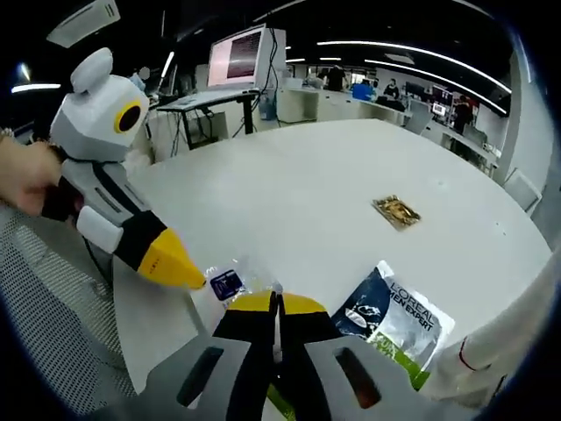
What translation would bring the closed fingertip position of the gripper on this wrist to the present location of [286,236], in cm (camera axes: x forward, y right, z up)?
(7.7, -0.2, 2.8)

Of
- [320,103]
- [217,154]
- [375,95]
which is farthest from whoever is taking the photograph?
[320,103]

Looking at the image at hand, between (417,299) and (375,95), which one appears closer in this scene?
(417,299)

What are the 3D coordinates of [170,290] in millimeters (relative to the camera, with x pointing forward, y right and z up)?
(147, -104, -77)

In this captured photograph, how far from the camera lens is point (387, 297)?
0.13 m

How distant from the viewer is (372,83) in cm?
380.0

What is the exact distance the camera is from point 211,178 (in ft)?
1.02

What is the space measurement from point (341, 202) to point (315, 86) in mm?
4092

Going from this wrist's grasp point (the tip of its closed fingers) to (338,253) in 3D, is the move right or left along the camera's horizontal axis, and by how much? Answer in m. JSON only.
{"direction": "right", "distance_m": 0.052}

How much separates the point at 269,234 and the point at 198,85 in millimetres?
5294

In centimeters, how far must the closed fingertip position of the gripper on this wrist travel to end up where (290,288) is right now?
3.0

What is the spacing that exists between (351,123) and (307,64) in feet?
17.19

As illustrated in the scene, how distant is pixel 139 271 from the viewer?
0.284ft

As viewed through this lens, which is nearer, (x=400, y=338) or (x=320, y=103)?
(x=400, y=338)

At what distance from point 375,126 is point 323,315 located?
2.750 ft

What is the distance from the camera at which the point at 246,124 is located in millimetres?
711

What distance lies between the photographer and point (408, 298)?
130mm

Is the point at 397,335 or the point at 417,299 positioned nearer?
the point at 397,335

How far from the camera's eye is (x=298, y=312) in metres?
0.08

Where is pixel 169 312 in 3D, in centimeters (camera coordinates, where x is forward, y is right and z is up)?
(12.9, -9.8, -9.2)

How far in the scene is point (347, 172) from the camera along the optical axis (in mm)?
321

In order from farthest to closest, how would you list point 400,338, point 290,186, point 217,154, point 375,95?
point 375,95, point 217,154, point 290,186, point 400,338

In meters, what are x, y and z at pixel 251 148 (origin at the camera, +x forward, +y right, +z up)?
(0.418, -0.063, 0.148)

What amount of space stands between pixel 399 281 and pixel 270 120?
12.511ft

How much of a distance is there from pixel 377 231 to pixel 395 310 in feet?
0.35

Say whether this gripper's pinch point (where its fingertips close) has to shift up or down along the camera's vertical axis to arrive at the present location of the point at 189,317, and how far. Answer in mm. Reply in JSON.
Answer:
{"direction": "down", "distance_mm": 36}

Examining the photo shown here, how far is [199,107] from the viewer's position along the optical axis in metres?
0.40
